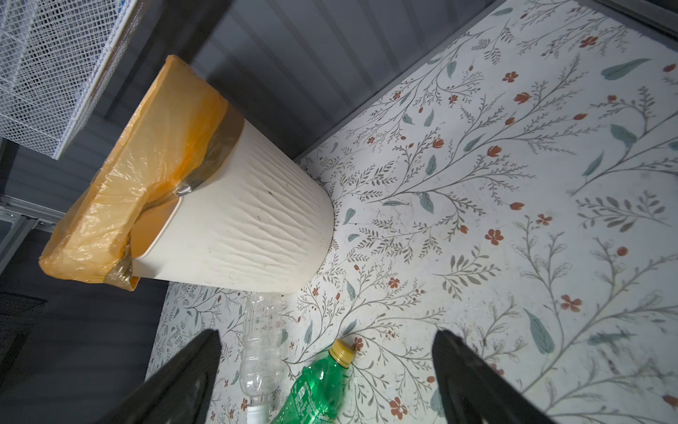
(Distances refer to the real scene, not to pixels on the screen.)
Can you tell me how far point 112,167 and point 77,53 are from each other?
0.239 metres

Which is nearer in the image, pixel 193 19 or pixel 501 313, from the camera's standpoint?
pixel 501 313

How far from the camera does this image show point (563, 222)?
232mm

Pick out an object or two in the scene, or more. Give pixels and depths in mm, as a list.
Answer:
- bin (238, 221): 278 mm

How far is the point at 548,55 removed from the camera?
0.985 ft

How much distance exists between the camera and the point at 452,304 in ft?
0.870

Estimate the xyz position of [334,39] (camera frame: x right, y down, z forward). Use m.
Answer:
(0.014, -0.281, 0.425)

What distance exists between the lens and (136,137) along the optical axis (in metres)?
0.198

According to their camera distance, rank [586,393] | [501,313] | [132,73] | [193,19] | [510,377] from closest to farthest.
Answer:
[586,393] → [510,377] → [501,313] → [193,19] → [132,73]

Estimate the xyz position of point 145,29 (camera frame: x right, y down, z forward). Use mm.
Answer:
(-292, -268, 382)

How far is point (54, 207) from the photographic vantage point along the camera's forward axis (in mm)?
668

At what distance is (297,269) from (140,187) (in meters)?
0.230

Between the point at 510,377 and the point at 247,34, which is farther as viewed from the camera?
the point at 247,34

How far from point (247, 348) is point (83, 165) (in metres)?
0.590

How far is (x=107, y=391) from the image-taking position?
637 mm

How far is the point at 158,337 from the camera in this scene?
0.696 meters

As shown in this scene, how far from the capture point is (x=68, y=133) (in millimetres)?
364

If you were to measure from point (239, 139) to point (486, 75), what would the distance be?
1.168ft
